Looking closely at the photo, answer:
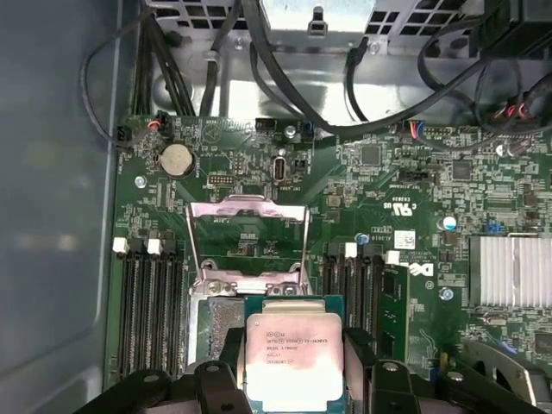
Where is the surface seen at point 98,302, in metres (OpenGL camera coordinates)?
(-0.107, -0.056, -0.207)

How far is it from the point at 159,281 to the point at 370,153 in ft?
0.511

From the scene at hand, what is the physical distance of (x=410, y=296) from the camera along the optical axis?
0.212 metres

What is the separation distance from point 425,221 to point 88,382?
0.227 m

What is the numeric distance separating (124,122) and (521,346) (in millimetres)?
287

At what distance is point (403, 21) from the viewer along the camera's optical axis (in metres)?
0.215

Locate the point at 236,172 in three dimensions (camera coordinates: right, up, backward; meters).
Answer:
(-0.024, 0.024, -0.219)

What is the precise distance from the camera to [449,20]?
21.1 centimetres

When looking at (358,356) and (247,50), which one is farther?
(247,50)

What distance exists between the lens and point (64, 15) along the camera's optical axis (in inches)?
6.54

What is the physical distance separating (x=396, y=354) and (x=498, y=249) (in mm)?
90

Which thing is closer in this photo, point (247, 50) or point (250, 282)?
point (250, 282)

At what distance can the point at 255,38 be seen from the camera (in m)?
0.154

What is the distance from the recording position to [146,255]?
209 mm

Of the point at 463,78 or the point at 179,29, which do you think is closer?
the point at 463,78

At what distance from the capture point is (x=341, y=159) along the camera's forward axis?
0.219m

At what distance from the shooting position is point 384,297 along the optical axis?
0.199m

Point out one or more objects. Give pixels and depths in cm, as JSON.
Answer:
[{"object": "raised cpu cover", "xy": [248, 207], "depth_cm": 21.4}]
